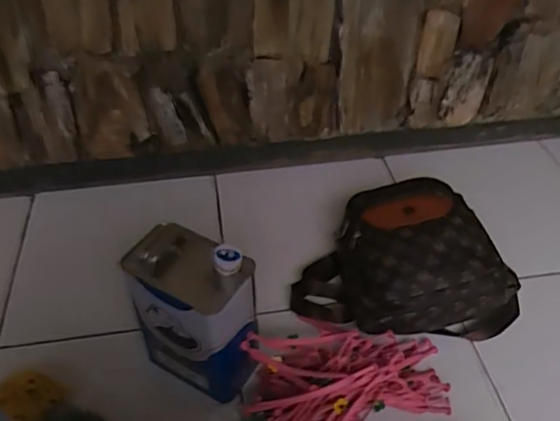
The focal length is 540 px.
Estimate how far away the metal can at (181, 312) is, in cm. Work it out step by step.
Edge pixels: (189, 228), (189, 383)
True size ≈ 23.0 cm
Size in pixels = 383 − 228 = 155 px
Distance = focal length × true size ÷ size in pixels = 540 × 23.0 ÷ 155 = 80.1 cm
